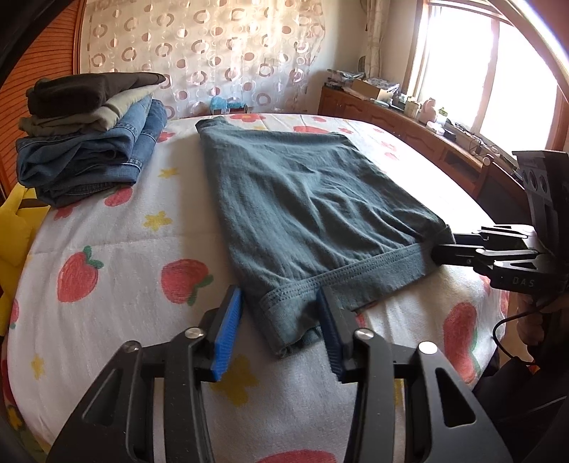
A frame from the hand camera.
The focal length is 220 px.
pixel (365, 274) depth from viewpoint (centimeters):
13.6
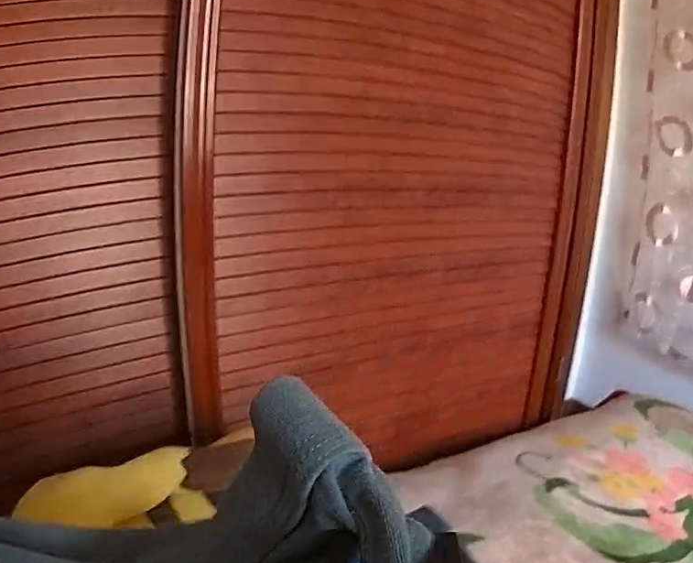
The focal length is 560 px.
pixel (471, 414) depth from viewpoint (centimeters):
108.6
